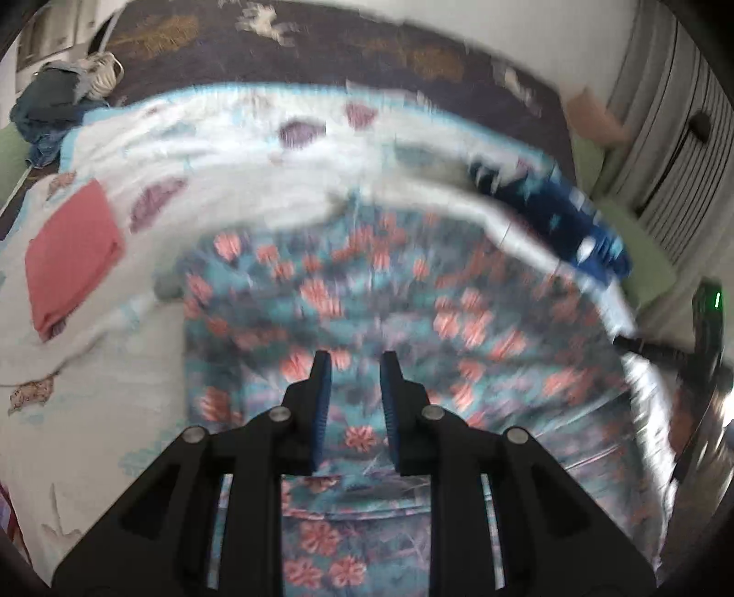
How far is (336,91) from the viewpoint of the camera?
591mm

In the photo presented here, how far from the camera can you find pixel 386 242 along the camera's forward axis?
10.10 inches

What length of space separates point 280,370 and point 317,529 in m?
0.092

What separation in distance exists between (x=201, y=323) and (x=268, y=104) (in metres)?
0.599

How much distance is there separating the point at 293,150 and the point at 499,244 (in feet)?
1.359

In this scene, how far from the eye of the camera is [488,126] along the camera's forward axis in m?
0.727

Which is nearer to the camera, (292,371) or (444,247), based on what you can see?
(292,371)

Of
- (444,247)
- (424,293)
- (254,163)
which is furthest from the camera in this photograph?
(254,163)

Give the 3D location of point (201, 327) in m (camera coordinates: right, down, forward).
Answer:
(-0.091, 0.021, 0.148)

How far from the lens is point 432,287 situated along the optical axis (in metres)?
0.234

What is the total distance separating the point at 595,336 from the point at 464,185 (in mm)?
465

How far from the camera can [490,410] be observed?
154 millimetres

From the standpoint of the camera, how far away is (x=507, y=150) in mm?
718

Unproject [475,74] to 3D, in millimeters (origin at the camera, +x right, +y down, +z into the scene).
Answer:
(434, -785, 731)

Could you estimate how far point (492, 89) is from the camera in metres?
0.741

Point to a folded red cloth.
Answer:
(74, 256)

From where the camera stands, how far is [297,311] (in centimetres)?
18.4

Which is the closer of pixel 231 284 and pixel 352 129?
pixel 231 284
